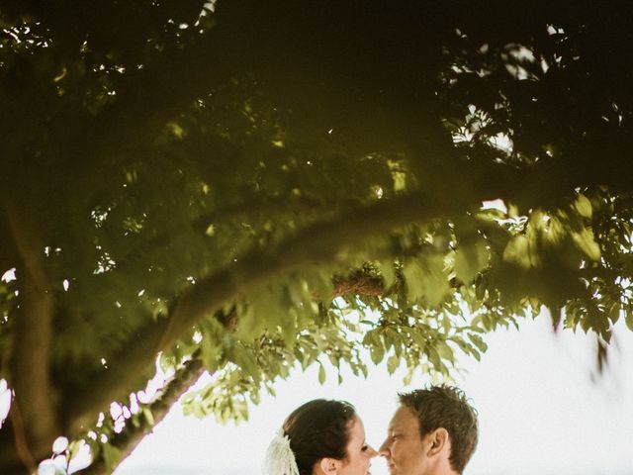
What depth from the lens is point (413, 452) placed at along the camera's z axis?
14.5ft

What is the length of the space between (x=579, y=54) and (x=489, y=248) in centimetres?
74

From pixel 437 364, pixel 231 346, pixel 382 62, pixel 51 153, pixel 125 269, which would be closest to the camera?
pixel 382 62

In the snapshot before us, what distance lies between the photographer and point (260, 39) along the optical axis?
6.13ft

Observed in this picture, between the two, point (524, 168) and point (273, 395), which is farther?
point (273, 395)

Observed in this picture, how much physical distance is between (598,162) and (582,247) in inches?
15.7

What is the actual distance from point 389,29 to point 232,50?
0.42 metres

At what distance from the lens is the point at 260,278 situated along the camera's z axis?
2447 mm

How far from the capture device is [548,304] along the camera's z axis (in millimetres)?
1929

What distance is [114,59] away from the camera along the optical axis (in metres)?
2.45

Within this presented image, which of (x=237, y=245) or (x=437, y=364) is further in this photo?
(x=437, y=364)

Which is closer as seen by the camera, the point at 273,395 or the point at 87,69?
the point at 87,69

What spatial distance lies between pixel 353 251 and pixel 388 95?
62 cm

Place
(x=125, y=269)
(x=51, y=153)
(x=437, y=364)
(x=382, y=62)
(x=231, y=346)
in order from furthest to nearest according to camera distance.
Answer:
(x=437, y=364), (x=231, y=346), (x=125, y=269), (x=51, y=153), (x=382, y=62)

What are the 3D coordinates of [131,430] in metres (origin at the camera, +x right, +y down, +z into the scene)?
(-1.14, 1.19, 4.59)

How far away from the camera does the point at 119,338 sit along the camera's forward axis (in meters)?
2.82

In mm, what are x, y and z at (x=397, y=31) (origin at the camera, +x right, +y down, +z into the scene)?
(199, -510, 1854)

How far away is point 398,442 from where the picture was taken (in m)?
4.49

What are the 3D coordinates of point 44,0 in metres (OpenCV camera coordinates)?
(-0.78, -0.68, 2.15)

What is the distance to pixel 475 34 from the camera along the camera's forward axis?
1961 millimetres

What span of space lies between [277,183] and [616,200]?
120 cm

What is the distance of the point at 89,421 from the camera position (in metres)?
3.00

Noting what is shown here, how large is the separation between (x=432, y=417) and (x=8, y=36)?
3.06 metres
